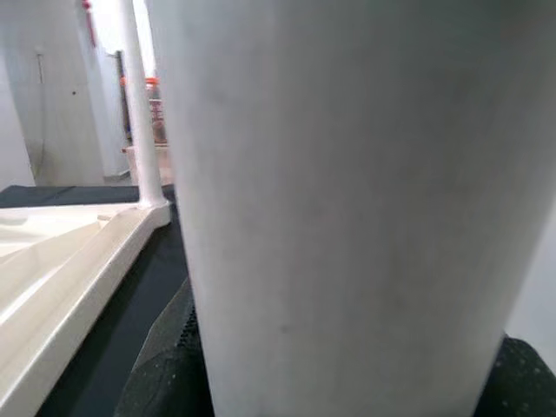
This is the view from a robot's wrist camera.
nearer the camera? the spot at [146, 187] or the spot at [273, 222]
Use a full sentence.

Of the spot at [146, 187] and the spot at [273, 222], the one in front from the camera's view is the spot at [273, 222].

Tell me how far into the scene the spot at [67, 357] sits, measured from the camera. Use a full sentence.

The spot at [67, 357] sits 12.1 inches from the camera.

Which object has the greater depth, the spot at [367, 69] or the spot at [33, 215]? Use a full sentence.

Between the spot at [33, 215] and the spot at [367, 69], the one that lies farther from the camera is the spot at [33, 215].

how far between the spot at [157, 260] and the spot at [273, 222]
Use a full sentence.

As the crow flies, the spot at [157, 260] to the spot at [273, 222] is 18.4 inches.

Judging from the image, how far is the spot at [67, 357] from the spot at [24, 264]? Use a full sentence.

The actual distance between the spot at [67, 357] and the spot at [24, 264] is close to 7.5 inches.

